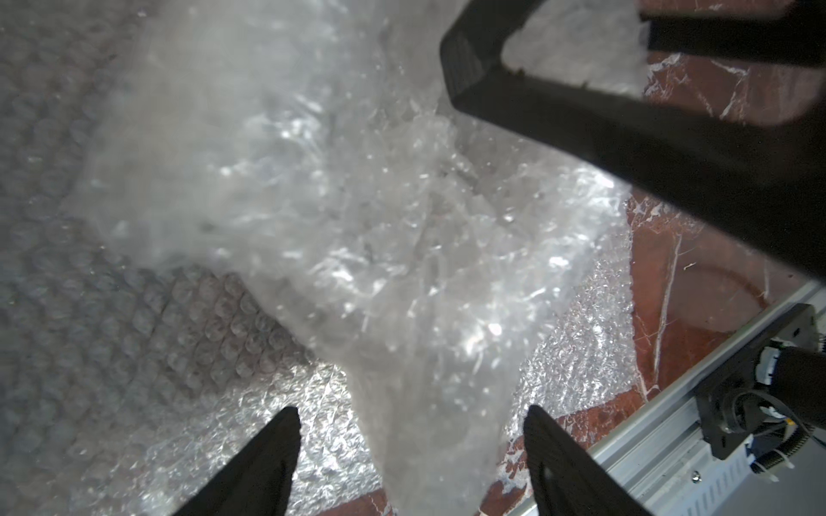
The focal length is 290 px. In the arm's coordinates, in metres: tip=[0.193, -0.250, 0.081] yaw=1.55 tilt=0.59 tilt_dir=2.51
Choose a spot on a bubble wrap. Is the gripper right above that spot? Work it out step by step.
Bubble wrap: pixel (150, 368)
Spot straight below the gripper: (366, 353)
Offset right in the image: about -0.096 m
Offset up in the image: about 0.005 m (as if seen from straight overhead; perspective puts the point's pixel below the landing spot)
Image right, in the arm's axes = (cos(yaw), sin(yaw)) = (cos(1.55), sin(1.55)) = (0.021, 1.000)
Image up, in the arm's axes = (-sin(yaw), cos(yaw)) = (-1.000, 0.021)
Move = offset right * image right + offset up * image up = -0.096 * (0.021, 1.000) + 0.005 * (-1.000, 0.021) = (-0.007, -0.096) m
Goal = tip + move = (0.193, -0.250) + (-0.007, -0.096) = (0.186, -0.346) m
Distance to move = sqrt((-0.007)^2 + (-0.096)^2) = 0.096 m
Lined up (within 0.02 m)? 0.096 >= 0.02, so no
